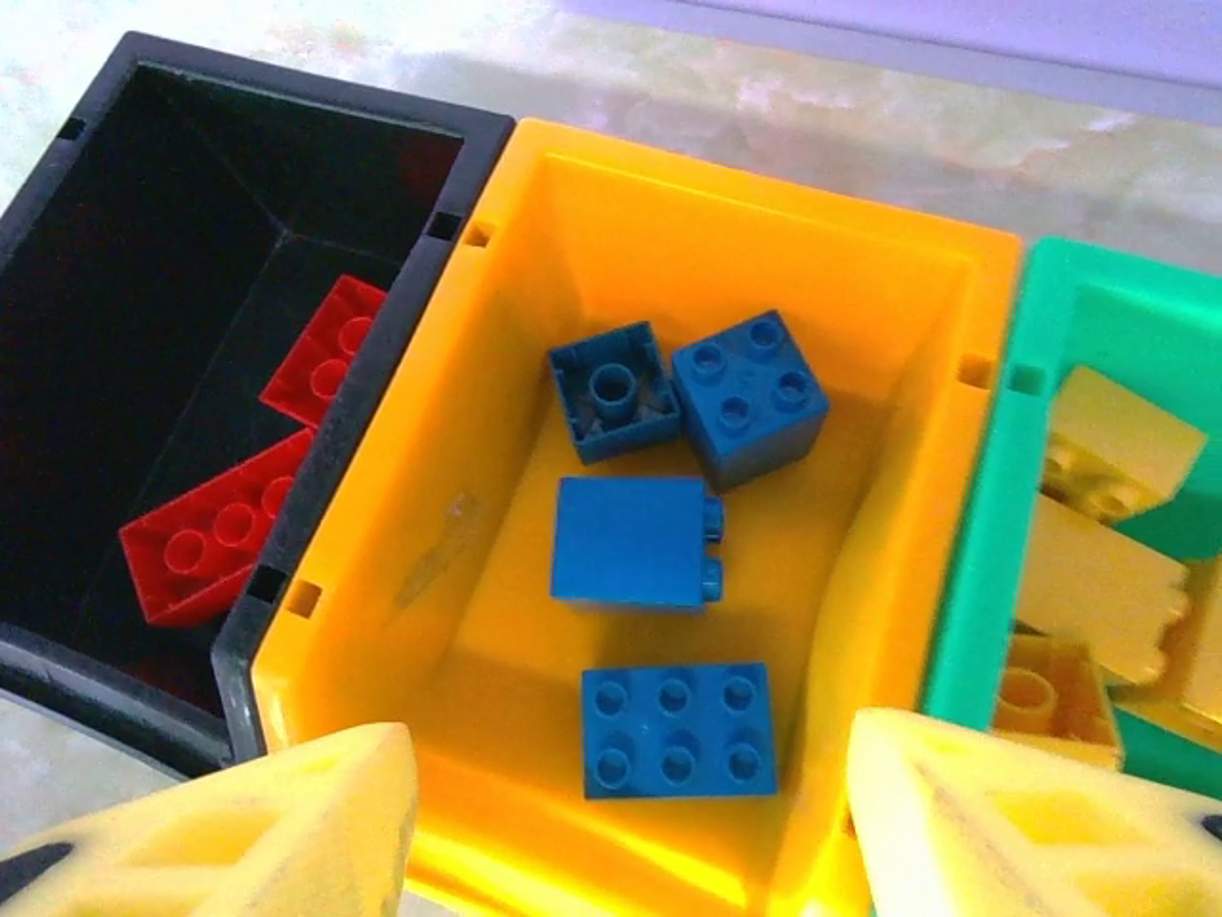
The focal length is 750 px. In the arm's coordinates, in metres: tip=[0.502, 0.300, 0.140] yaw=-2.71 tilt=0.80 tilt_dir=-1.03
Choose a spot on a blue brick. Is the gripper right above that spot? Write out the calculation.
Blue brick: pixel (680, 730)
Spot straight below the gripper: (673, 744)
Gap right in the image: about 0.002 m
Gap up in the image: about 0.004 m
Image right, in the arm's axes = (cos(yaw), sin(yaw)) = (cos(-2.71), sin(-2.71)) = (-0.908, -0.418)
Image up, in the arm's axes = (-sin(yaw), cos(yaw)) = (0.418, -0.908)
Move = gap right * image right + gap up * image up = 0.002 * (-0.908, -0.418) + 0.004 * (0.418, -0.908) = (0.000, -0.004) m
New position = tip + move = (0.502, 0.300) + (0.000, -0.004) = (0.502, 0.296) m
Length of the move = sqrt(0.000^2 + (-0.004)^2) = 0.004 m
Lined up (within 0.02 m)? 0.004 < 0.02, so yes
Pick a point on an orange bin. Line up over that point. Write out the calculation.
Orange bin: pixel (417, 616)
Spot straight below the gripper: (673, 744)
Gap right in the image: about -0.063 m
Gap up in the image: about 0.031 m
Image right, in the arm's axes = (cos(yaw), sin(yaw)) = (cos(-2.71), sin(-2.71)) = (-0.908, -0.418)
Image up, in the arm's axes = (-sin(yaw), cos(yaw)) = (0.418, -0.908)
Move = gap right * image right + gap up * image up = -0.063 * (-0.908, -0.418) + 0.031 * (0.418, -0.908) = (0.070, -0.002) m
New position = tip + move = (0.502, 0.300) + (0.070, -0.002) = (0.572, 0.298) m
Length of the move = sqrt(0.070^2 + (-0.002)^2) = 0.070 m
Lined up already (within 0.02 m)? 0.070 >= 0.02, so no
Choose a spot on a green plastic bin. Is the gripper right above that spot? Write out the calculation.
Green plastic bin: pixel (1138, 319)
Spot straight below the gripper: (673, 744)
Gap right in the image: about 0.105 m
Gap up in the image: about 0.082 m
Image right, in the arm's axes = (cos(yaw), sin(yaw)) = (cos(-2.71), sin(-2.71)) = (-0.908, -0.418)
Image up, in the arm's axes = (-sin(yaw), cos(yaw)) = (0.418, -0.908)
Move = gap right * image right + gap up * image up = 0.105 * (-0.908, -0.418) + 0.082 * (0.418, -0.908) = (-0.061, -0.118) m
New position = tip + move = (0.502, 0.300) + (-0.061, -0.118) = (0.441, 0.182) m
Length of the move = sqrt((-0.061)^2 + (-0.118)^2) = 0.133 m
Lined up (within 0.02 m)? 0.133 >= 0.02, so no
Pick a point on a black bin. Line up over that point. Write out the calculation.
Black bin: pixel (193, 211)
Spot straight below the gripper: (673, 744)
Gap right in the image: about -0.142 m
Gap up in the image: about 0.159 m
Image right, in the arm's axes = (cos(yaw), sin(yaw)) = (cos(-2.71), sin(-2.71)) = (-0.908, -0.418)
Image up, in the arm's axes = (-sin(yaw), cos(yaw)) = (0.418, -0.908)
Move = gap right * image right + gap up * image up = -0.142 * (-0.908, -0.418) + 0.159 * (0.418, -0.908) = (0.195, -0.085) m
New position = tip + move = (0.502, 0.300) + (0.195, -0.085) = (0.697, 0.215) m
Length of the move = sqrt(0.195^2 + (-0.085)^2) = 0.213 m
Lined up already (within 0.02 m)? 0.213 >= 0.02, so no
